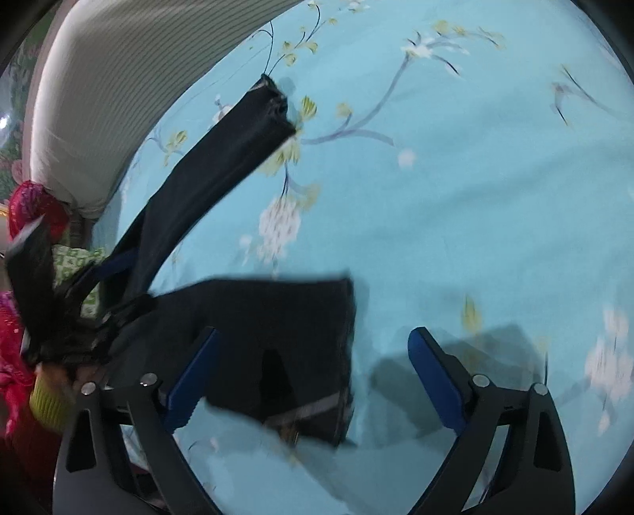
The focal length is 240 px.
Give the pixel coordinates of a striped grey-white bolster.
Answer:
(139, 71)

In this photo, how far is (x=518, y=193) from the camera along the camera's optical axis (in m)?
0.10

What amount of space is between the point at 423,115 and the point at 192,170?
268mm

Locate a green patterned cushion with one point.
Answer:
[73,261]

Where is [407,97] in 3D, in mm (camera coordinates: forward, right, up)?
(142, 69, 123)

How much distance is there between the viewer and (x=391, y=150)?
148 millimetres

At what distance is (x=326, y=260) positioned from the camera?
6.60 inches

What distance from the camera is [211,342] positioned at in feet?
0.36

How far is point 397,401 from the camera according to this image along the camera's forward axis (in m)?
0.12

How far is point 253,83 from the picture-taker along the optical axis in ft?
0.84

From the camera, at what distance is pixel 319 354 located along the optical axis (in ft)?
0.47

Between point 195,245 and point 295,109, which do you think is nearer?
point 295,109

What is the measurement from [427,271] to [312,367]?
0.09 metres

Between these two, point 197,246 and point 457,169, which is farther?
point 197,246

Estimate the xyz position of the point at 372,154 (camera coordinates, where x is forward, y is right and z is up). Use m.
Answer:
(0.157, 0.040, 0.076)

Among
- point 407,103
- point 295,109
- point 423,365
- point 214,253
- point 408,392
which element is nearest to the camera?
point 423,365

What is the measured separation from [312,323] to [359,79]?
0.20 m

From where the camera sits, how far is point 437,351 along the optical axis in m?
0.09

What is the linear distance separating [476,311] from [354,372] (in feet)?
0.26
